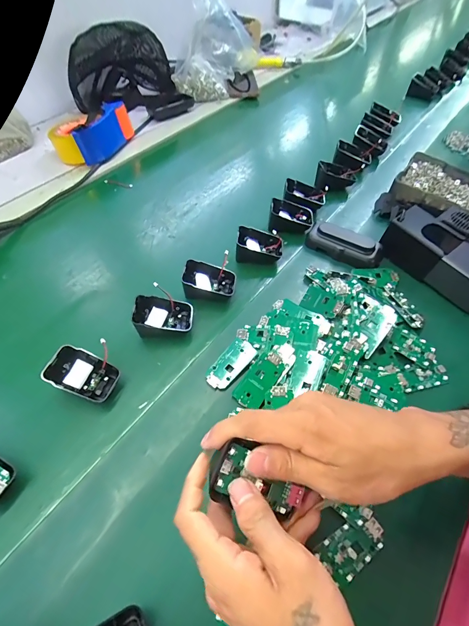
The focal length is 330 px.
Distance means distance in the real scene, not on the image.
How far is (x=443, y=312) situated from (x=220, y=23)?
0.759 m

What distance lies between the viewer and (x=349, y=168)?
60.1 centimetres

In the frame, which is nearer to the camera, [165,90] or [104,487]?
[104,487]

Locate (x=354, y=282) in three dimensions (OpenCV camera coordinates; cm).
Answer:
(14.5, -3.7, 39.6)

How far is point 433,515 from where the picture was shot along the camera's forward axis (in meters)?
0.291

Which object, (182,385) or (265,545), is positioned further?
(182,385)

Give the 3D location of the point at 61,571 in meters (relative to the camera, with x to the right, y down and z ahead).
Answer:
(-0.135, 0.202, 0.257)

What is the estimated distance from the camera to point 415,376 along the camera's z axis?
0.375 metres

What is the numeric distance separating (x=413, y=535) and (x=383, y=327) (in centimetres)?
19.8

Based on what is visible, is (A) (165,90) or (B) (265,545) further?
(A) (165,90)

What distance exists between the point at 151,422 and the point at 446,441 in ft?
0.826

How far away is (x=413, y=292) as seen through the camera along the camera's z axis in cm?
45.2

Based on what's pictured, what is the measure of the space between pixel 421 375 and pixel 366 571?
0.676ft

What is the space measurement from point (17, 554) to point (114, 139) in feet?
2.185

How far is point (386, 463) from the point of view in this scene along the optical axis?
20.8cm

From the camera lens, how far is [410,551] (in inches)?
11.09

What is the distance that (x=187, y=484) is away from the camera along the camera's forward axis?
21.9cm

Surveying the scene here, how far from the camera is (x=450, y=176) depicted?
0.565 m

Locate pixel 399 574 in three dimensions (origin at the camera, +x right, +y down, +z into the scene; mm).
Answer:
(138, 218, 273)

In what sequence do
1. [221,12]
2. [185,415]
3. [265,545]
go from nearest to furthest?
[265,545], [185,415], [221,12]

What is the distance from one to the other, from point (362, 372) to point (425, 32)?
147.8 cm

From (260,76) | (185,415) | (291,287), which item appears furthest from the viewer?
(260,76)

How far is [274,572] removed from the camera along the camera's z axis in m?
0.184
